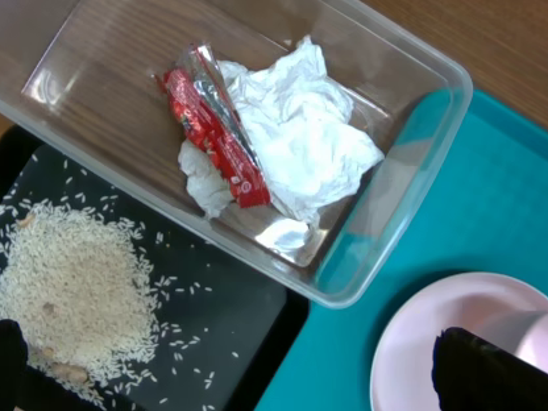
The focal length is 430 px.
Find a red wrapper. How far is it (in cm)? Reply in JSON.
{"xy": [191, 82], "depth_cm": 32.3}
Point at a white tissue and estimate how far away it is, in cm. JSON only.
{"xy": [316, 153], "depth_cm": 34.8}
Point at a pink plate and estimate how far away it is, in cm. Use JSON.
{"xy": [465, 298], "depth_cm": 36.4}
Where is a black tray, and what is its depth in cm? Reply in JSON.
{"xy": [252, 312], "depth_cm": 36.3}
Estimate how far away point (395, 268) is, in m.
0.37
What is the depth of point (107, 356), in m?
0.35
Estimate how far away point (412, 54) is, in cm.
29.6
